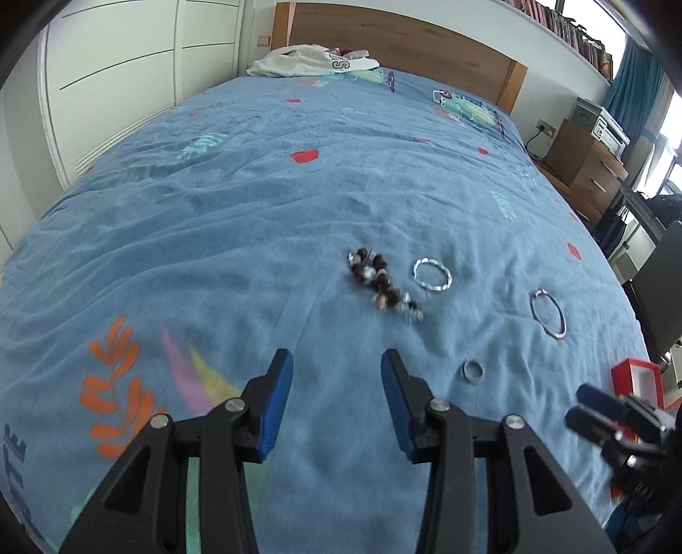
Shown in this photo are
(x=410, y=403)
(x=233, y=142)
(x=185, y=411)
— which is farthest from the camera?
(x=233, y=142)

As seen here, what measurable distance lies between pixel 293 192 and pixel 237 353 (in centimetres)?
18.5

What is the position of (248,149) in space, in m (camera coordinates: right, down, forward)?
(-0.131, -0.202, 0.330)

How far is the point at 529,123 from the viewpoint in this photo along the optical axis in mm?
1163

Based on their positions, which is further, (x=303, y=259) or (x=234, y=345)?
(x=303, y=259)

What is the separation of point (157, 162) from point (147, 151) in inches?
3.24

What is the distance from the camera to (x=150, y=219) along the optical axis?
22.5 cm

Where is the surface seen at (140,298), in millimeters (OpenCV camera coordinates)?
(-165, 9, 175)

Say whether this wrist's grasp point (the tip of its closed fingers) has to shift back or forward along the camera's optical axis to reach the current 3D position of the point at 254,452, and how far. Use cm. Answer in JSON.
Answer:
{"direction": "back", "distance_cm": 6.7}

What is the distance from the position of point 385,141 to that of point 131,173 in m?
0.450

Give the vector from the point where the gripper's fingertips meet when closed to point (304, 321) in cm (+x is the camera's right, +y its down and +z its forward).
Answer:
(-2.4, -1.0, 5.9)

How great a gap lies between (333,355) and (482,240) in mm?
241

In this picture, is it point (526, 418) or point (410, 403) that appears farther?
point (526, 418)

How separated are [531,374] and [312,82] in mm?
1100

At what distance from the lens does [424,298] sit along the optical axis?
0.221 meters

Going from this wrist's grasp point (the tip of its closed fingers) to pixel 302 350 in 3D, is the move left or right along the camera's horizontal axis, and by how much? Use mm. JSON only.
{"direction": "left", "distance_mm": 24}

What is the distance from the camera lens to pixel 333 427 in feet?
0.500

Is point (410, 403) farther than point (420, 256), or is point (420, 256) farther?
point (420, 256)

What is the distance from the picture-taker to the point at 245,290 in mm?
194

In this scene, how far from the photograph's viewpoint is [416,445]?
6.5 centimetres

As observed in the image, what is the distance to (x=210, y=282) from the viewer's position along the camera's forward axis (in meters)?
0.193

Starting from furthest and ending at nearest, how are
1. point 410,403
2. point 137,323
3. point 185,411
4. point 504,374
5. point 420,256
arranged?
point 420,256 → point 504,374 → point 137,323 → point 185,411 → point 410,403

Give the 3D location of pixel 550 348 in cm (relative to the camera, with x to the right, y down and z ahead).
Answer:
(23.1, 6.7, 20.8)

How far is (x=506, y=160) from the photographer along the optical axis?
613 millimetres

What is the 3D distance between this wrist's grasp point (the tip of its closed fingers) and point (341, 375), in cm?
4.9

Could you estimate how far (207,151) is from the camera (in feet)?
1.059

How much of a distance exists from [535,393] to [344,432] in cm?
18.1
